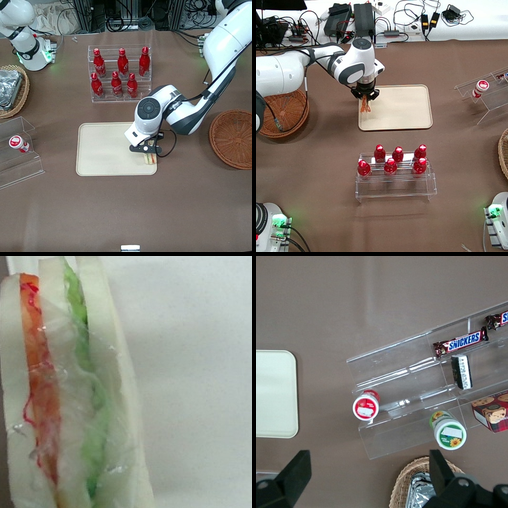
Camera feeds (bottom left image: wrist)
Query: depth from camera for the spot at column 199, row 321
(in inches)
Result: roughly 8.9 inches
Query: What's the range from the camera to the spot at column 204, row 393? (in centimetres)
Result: roughly 23.5 centimetres
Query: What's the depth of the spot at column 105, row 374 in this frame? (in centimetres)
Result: roughly 12.4 centimetres
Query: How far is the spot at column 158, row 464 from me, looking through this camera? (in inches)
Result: roughly 9.7 inches
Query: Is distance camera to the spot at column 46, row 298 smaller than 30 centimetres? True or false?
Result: true
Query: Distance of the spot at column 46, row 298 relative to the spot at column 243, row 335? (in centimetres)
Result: roughly 13.5 centimetres
